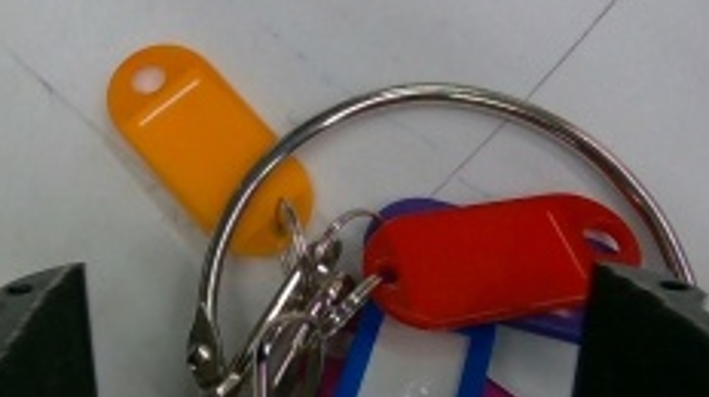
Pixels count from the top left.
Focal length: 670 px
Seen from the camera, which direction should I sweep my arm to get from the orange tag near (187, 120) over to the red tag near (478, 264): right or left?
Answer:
Right
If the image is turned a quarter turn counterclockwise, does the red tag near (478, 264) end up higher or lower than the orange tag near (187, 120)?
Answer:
Higher
